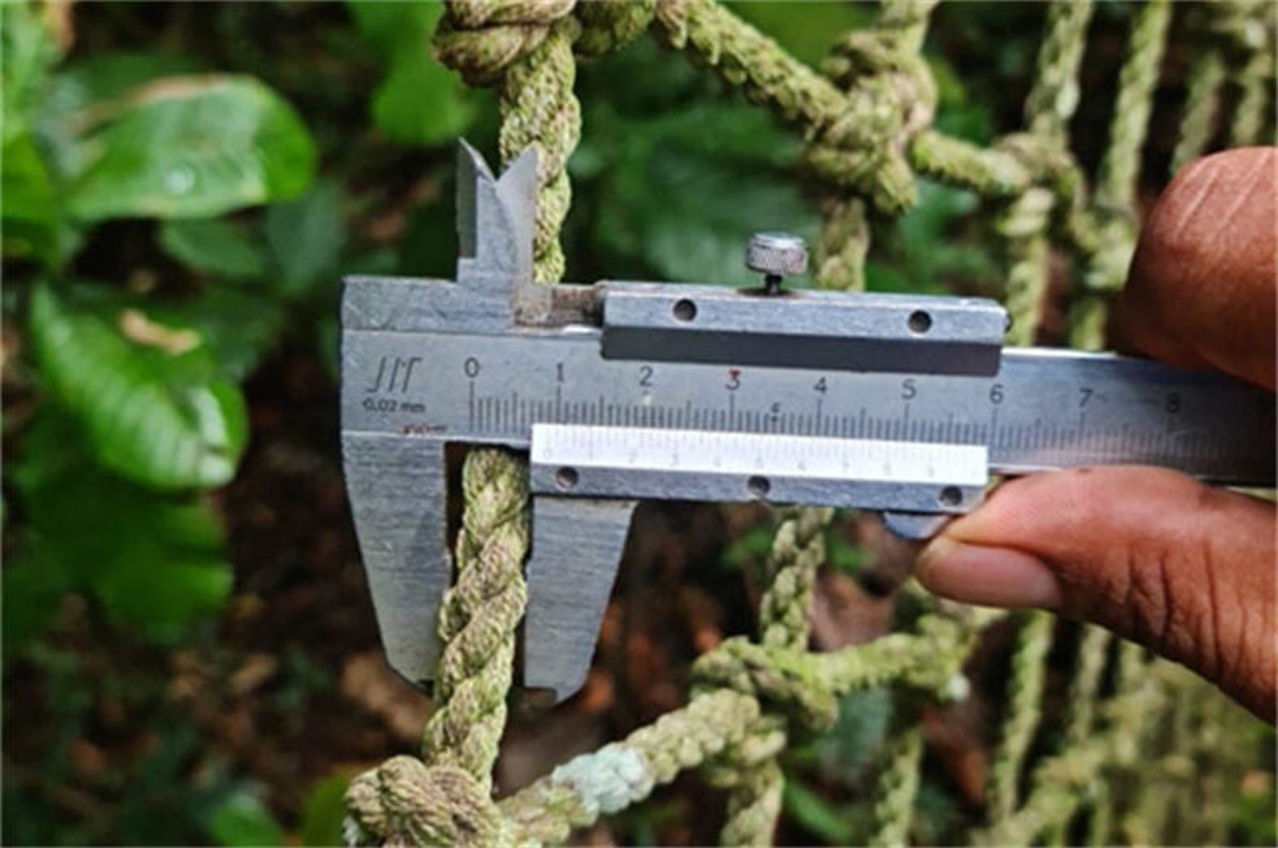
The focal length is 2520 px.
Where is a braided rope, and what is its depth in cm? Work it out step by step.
Pixel: (481, 616)
Edges: (465, 769), (500, 450)
Size in pixels = sqrt((500 - 465)**2 + (769 - 450)**2) = 321 px
True size ~ 3.7 cm
Depth = focal length * true size / size in pixels = 2520 * 3.7 / 321 = 29.0 cm
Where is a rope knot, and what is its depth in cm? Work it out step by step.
Pixel: (880, 121)
Edges: (876, 207), (884, 30)
Size in pixels = sqrt((884 - 876)**2 + (207 - 30)**2) = 177 px
True size ~ 2.5 cm
Depth = focal length * true size / size in pixels = 2520 * 2.5 / 177 = 35.6 cm
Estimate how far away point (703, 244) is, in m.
0.470
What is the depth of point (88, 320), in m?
0.476
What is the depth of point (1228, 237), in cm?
29.5
